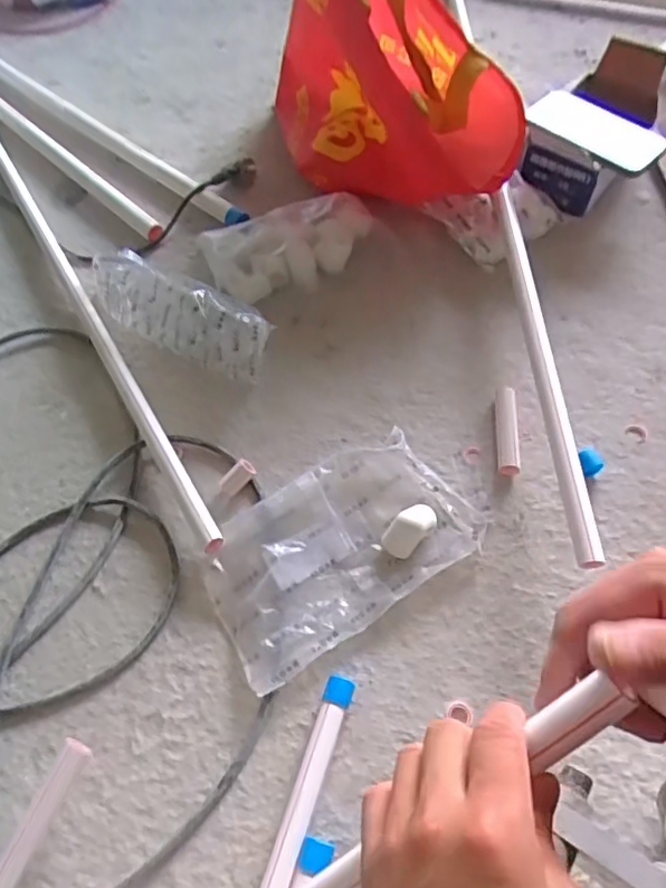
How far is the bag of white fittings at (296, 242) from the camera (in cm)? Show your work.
Endpoints: (210, 273), (373, 219)
Actual size ≈ 20.4 cm
Size in pixels = sqrt((373 - 210)^2 + (273 - 219)^2) = 172 px
Focal length ≈ 630 px
Depth = focal length * actual size / size in pixels = 630 * 20.4 / 172 = 74.7 cm
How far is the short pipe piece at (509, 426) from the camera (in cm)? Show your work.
Endpoints: (503, 386), (509, 476)
Actual size ≈ 8.8 cm
Size in pixels = sqrt((509 - 503)^2 + (476 - 386)^2) = 90 px
Depth = focal length * actual size / size in pixels = 630 * 8.8 / 90 = 61.6 cm
